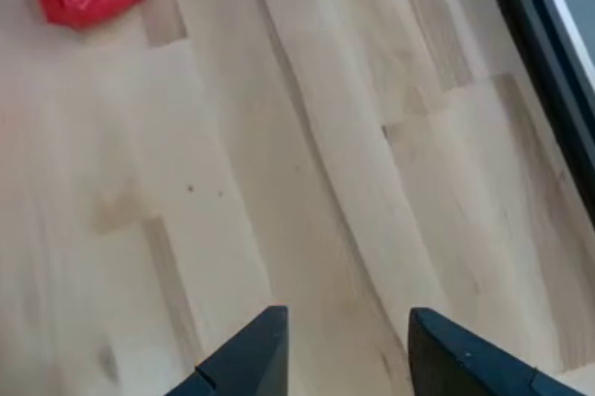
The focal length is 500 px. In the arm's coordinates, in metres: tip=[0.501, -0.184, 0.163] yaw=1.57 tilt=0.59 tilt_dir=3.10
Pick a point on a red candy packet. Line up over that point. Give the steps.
Red candy packet: at (80, 2)
Where the gripper would land: (324, 353)
Error right in the image ≈ -0.133 m
Error up in the image ≈ 0.183 m
Image right, in the arm's axes = (cos(yaw), sin(yaw)) = (cos(1.57), sin(1.57)) = (0.001, 1.000)
Image up, in the arm's axes = (-sin(yaw), cos(yaw)) = (-1.000, 0.001)
Move = error right · image right + error up · image up = -0.133 · (0.001, 1.000) + 0.183 · (-1.000, 0.001) = (-0.183, -0.133) m
Goal = tip + move = (0.501, -0.184) + (-0.183, -0.133) = (0.318, -0.317) m
Distance to move = √((-0.183)² + (-0.133)²) = 0.226 m
Lined up to begin with (within 0.02 m)? 0.226 ≥ 0.02, so no
